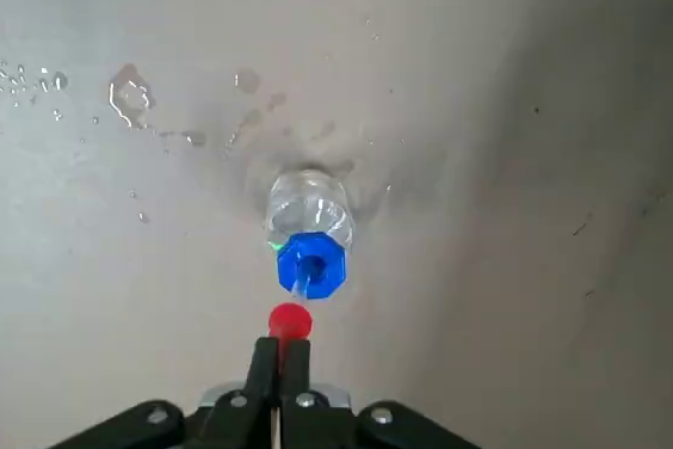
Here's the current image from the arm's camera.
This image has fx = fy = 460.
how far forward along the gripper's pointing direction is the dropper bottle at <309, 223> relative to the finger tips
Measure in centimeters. 11.8cm
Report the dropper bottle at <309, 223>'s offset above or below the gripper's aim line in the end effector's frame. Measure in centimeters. up 2.7cm
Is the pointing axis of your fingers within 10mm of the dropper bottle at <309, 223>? no
